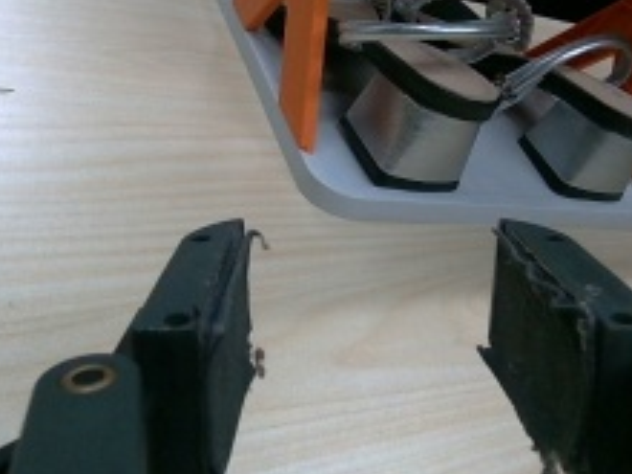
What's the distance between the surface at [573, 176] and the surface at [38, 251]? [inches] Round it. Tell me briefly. Straight-line distance, the surface at [573, 176] to the surface at [38, 251]: 11 in.
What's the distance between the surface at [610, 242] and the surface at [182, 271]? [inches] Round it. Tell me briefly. Straight-line distance, the surface at [610, 242] to the surface at [182, 271]: 13 in.
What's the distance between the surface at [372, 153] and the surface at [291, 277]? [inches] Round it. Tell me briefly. Straight-line distance, the surface at [372, 153] to the surface at [291, 277]: 3 in.
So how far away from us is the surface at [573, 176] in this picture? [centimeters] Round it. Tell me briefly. The surface at [573, 176] lies at roughly 34 cm from the camera.
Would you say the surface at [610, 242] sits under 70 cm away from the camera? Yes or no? Yes
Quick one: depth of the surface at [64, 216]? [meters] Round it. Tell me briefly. The camera is separated from the surface at [64, 216] by 0.22 m.
